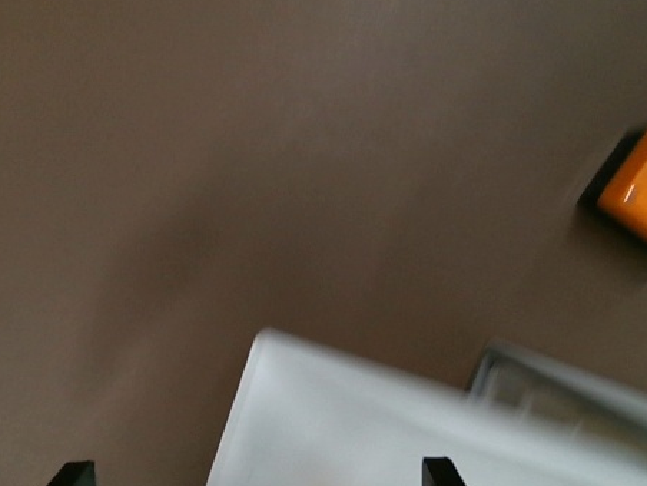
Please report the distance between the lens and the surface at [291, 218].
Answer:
46.1 cm
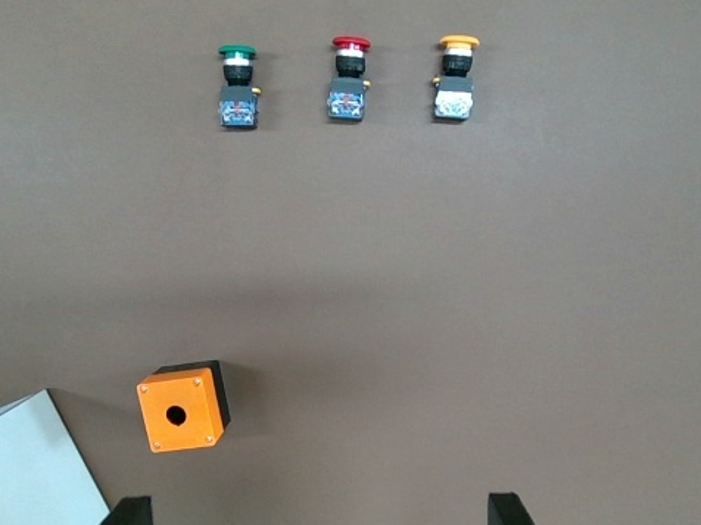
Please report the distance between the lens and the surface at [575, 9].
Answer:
58.0 cm
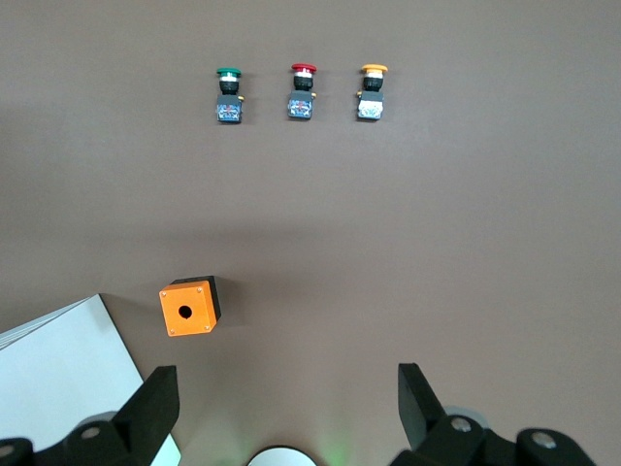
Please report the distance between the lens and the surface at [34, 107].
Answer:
60.7 cm
